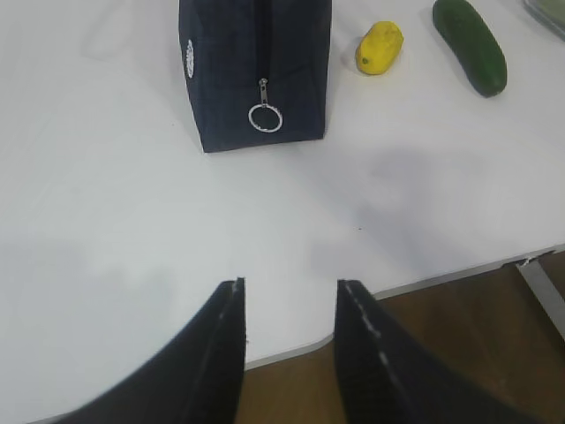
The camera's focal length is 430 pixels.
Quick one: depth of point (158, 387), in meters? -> 0.070
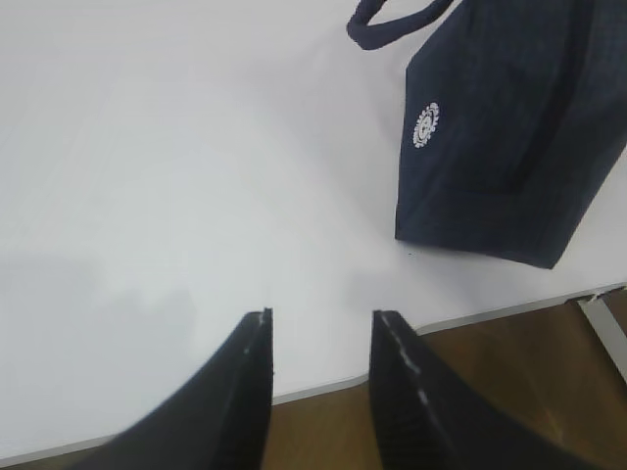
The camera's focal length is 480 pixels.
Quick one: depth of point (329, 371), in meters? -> 0.336
